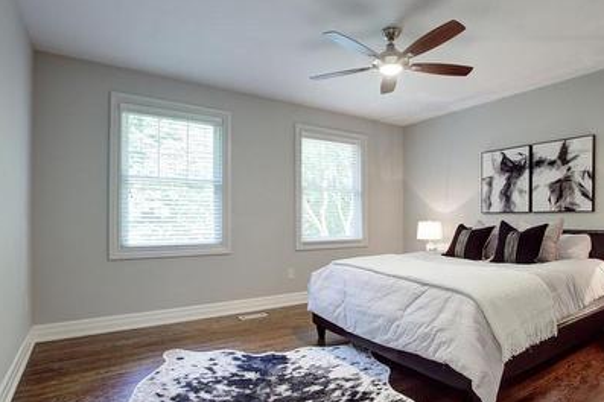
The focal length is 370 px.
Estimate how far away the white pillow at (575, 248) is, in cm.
352.3
